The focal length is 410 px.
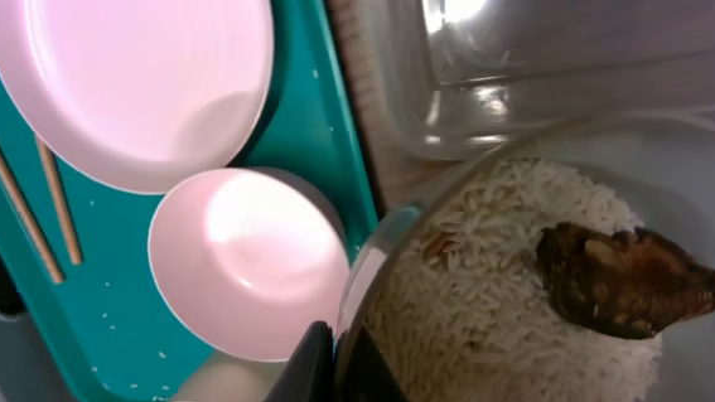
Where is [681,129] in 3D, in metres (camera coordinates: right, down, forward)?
(0.081, -0.018, 0.106)

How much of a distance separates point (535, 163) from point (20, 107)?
292 millimetres

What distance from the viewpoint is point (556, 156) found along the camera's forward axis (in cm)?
12.2

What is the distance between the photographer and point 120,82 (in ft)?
0.796

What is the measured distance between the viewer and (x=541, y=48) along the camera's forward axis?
19.8 centimetres

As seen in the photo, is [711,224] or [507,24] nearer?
[711,224]

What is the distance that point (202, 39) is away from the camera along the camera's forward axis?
0.740 ft

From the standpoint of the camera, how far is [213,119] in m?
0.239

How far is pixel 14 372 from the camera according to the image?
0.314 metres

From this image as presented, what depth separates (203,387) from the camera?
0.740 feet

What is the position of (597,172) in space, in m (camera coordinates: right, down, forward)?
(0.071, -0.009, 0.125)

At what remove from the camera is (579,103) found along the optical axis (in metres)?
0.204

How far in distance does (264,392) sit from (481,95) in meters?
0.210

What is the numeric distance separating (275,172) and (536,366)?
0.516 ft

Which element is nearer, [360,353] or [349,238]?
[360,353]

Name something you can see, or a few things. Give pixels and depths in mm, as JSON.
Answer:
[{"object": "rice", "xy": [489, 284], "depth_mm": 136}]

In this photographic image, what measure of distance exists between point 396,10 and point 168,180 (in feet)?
0.543

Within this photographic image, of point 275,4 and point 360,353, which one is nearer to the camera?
point 360,353
